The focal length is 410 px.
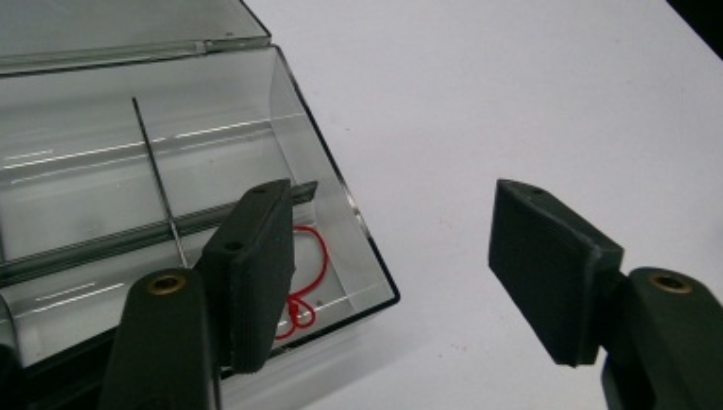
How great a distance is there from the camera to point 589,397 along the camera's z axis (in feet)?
0.630

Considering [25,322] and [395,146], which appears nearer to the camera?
[25,322]

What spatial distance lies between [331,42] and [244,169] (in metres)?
0.105

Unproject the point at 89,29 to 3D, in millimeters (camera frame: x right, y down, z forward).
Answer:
(-133, -86, 201)

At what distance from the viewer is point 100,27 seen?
0.203 metres

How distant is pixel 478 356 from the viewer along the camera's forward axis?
186 mm

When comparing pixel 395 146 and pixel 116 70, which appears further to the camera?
pixel 395 146

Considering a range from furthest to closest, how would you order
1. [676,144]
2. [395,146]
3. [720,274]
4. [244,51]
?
[676,144] → [720,274] → [395,146] → [244,51]

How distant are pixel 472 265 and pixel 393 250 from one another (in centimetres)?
4.3

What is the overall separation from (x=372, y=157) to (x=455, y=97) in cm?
7.9

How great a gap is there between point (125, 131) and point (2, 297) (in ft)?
0.266

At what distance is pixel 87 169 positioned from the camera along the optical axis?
175mm

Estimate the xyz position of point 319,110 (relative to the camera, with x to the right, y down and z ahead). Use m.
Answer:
(-0.022, -0.051, 0.224)

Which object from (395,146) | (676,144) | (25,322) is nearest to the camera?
(25,322)

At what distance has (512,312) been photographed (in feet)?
0.660

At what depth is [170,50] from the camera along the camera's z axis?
0.539 ft

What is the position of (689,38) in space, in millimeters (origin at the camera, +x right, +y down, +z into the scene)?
(323, -163, 397)

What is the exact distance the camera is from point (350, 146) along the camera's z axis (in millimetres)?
219

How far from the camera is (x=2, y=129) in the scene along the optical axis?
0.566 ft

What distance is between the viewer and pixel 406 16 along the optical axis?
0.927ft

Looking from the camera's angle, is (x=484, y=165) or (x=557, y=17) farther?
(x=557, y=17)

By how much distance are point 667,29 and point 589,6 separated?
3.73 inches

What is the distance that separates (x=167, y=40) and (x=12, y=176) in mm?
83
